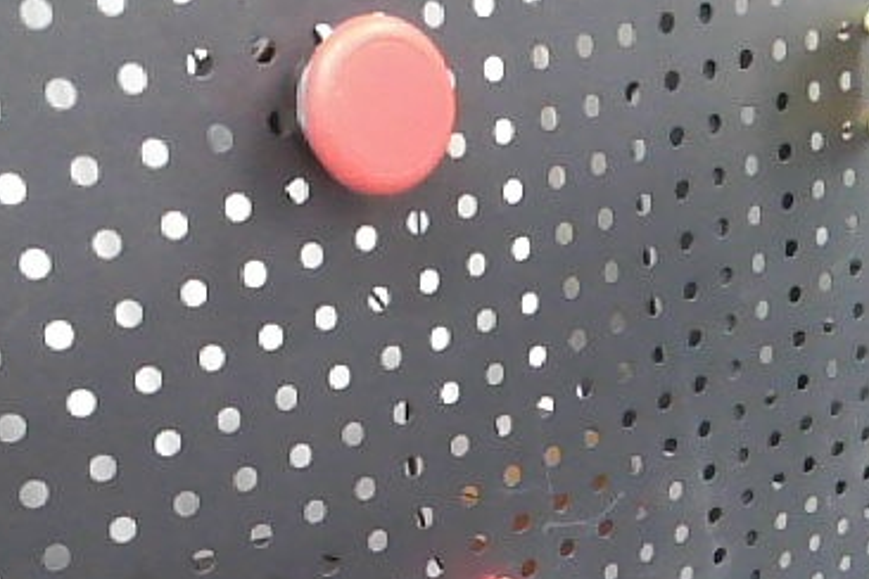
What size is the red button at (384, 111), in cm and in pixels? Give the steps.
Real size ≈ 3.7 cm
Edge pixels: (319, 46), (438, 165)
Size in the image = √((438 - 319)² + (165 - 46)²) = 168 px
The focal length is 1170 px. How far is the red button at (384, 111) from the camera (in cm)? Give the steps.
Distance from the camera = focal length × real size / size in the image = 1170 × 3.7 / 168 = 25.8 cm
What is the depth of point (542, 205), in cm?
32.1
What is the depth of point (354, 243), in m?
0.29
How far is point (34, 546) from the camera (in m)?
0.26
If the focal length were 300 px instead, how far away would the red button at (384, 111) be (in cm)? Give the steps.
Distance from the camera = focal length × real size / size in the image = 300 × 3.7 / 168 = 6.6 cm
